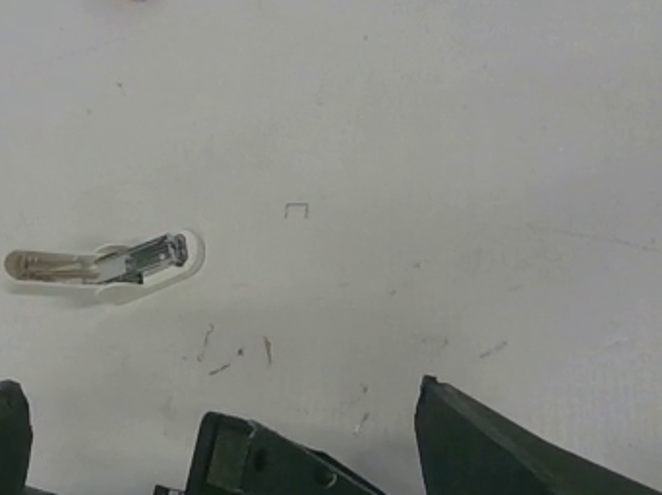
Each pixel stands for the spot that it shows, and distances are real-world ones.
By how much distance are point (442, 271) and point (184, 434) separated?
0.515 ft

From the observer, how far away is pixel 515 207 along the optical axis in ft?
1.15

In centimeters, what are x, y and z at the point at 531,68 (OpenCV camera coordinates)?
(9.1, -8.2, 36.9)

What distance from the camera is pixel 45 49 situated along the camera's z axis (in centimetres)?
53.0

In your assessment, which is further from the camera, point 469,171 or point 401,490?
point 469,171

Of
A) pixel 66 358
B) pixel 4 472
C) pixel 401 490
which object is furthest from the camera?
pixel 66 358

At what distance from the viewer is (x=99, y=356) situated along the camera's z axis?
16.73 inches

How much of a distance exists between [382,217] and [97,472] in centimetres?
21.0

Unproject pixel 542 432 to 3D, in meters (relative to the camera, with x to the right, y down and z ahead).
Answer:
(0.086, 0.076, 0.317)

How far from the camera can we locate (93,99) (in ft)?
1.61

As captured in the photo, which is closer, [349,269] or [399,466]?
[399,466]

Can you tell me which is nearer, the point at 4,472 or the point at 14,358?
the point at 4,472

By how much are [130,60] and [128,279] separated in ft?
0.51

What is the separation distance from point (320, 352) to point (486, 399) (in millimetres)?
83

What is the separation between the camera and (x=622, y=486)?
0.319 feet

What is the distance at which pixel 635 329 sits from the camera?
31.5 centimetres

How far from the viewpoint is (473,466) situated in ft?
0.39

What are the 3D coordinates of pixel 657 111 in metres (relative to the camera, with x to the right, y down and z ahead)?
(0.135, -0.056, 0.339)

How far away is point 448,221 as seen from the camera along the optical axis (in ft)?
1.19

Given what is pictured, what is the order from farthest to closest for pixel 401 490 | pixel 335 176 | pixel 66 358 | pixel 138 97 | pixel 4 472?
pixel 138 97 > pixel 66 358 > pixel 335 176 > pixel 401 490 > pixel 4 472

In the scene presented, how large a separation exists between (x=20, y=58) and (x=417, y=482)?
0.41 metres

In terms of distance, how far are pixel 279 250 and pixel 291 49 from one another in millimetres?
118

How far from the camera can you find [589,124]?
349mm
